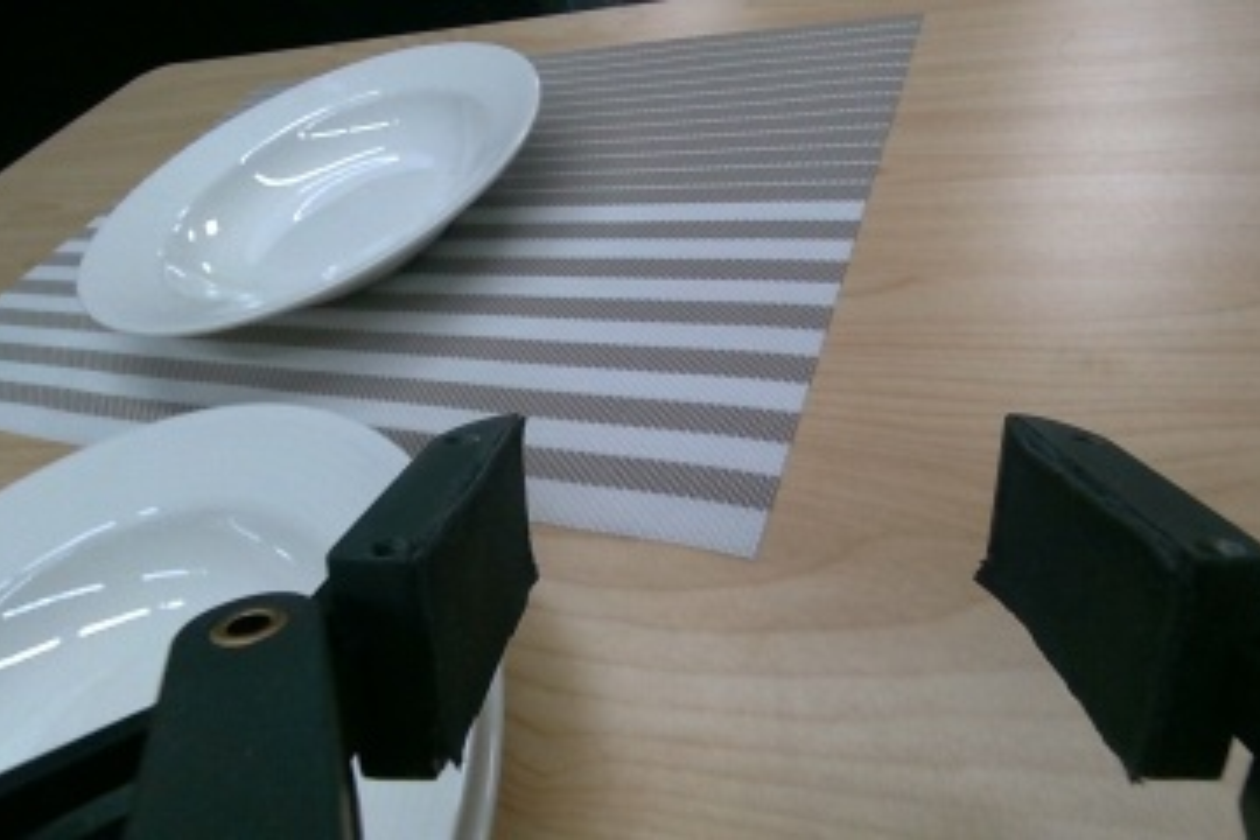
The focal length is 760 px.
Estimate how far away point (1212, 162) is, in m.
0.249
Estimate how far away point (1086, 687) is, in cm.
8.1
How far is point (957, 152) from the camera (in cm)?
28.6
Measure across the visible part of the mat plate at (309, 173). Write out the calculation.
Actual size ≈ 20.3 cm
Opposite edges: (84, 306), (538, 79)
Size in the image = sqrt((538 - 84)^2 + (306 - 79)^2) = 508 px
